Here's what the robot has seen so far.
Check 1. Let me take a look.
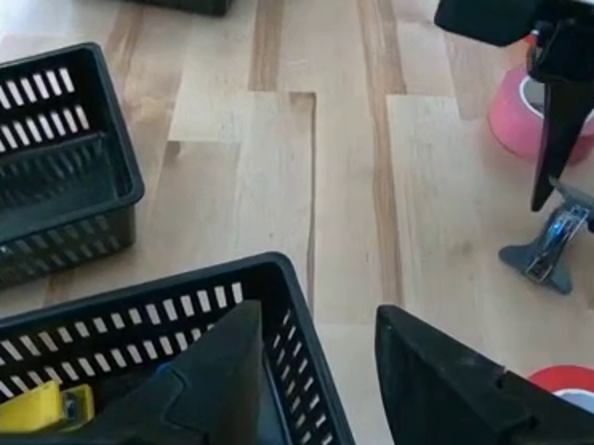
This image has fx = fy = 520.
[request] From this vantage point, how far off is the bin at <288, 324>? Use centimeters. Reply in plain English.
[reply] It's 19.8 cm away.
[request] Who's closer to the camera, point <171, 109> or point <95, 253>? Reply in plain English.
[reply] The closer one is point <95, 253>.
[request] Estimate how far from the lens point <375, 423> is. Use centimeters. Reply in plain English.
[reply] Estimated at 22.0 cm.
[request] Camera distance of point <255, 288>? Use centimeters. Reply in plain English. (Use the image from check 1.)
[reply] Depth: 21.0 cm.
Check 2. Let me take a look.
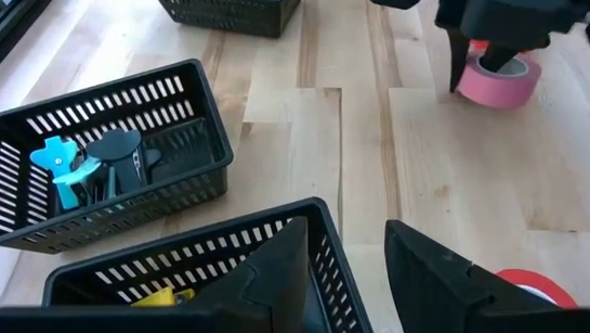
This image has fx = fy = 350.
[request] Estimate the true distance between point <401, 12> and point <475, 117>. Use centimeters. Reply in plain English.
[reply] Roughly 16.6 cm.
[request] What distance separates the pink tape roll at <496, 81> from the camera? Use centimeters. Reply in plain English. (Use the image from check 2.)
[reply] Approximately 26.8 cm.
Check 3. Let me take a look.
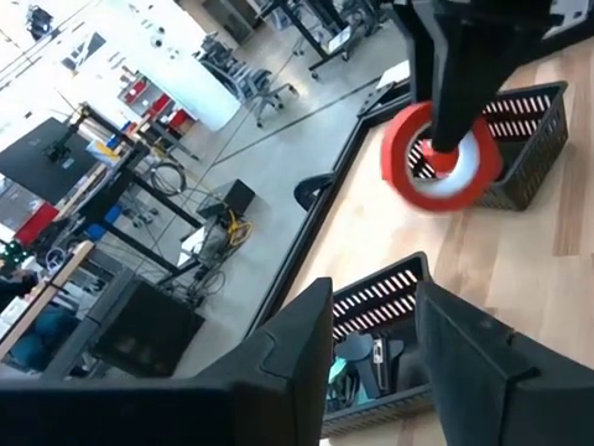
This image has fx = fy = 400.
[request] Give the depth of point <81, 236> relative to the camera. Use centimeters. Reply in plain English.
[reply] 317.5 cm, roughly.
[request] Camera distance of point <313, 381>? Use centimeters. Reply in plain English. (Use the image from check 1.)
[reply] Looks like 18.3 cm.
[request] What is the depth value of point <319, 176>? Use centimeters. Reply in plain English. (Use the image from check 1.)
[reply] 29.2 cm.
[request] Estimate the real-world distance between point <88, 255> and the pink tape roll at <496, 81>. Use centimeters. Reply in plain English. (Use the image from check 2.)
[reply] About 33.3 cm.
